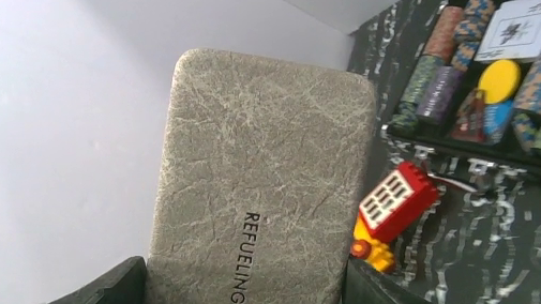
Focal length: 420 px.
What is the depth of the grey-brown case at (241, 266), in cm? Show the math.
Real size ≈ 6.3 cm
Edges: (150, 254), (341, 281)
Size in pixels = √((341 - 150)² + (281 - 254)²) = 193 px
Depth = focal length × real size / size in pixels = 420 × 6.3 / 193 = 13.7 cm
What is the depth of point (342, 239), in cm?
13.6
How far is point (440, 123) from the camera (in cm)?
53.8
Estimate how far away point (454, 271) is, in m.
0.477
